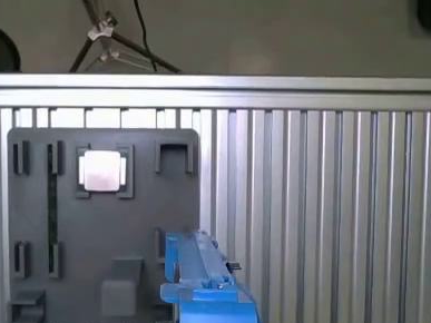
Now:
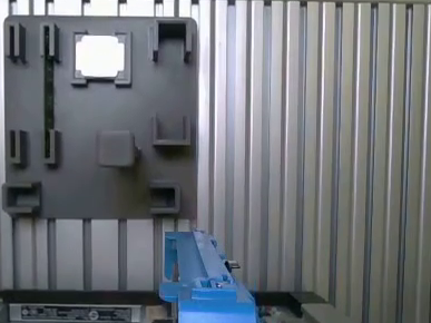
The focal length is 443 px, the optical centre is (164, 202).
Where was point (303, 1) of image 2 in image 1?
[303, 110]
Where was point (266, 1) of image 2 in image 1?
[267, 111]
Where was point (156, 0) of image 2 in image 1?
[158, 110]
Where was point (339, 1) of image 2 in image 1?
[339, 110]
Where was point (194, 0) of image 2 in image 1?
[195, 110]
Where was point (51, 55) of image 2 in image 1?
[55, 170]
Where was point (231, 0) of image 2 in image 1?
[231, 110]
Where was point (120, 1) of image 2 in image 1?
[122, 111]
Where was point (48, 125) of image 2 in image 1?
[51, 239]
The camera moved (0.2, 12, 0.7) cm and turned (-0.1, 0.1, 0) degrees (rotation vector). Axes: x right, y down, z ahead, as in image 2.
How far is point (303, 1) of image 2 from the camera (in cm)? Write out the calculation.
Match in image 1: (303, 110)
Lens distortion: small
Without the rotation = (303, 110) rotated by (0.1, -0.1, 0) degrees = (302, 109)
Disparity in y = 109 − 1 = 108 px
Pixels from centre = 109 − 202 = -93 px
Depth = (focal length × move down − pixels from centre × move ahead) / disparity = (443 × 12 − (-93) × 0.7) / 108 = (5316 − (-65.1)) / 108 = 5381.1 / 108 = 49.8 cm
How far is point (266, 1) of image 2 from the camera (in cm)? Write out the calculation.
Match in image 1: (267, 111)
Lens distortion: small
Without the rotation = (267, 111) rotated by (0.1, -0.1, 0) degrees = (266, 110)
Disparity in y = 110 − 1 = 109 px
Pixels from centre = 110 − 202 = -92 px
Depth = (focal length × move down − pixels from centre × move ahead) / disparity = (443 × 12 − (-92) × 0.7) / 109 = (5316 − (-64.4)) / 109 = 5380.4 / 109 = 49.4 cm
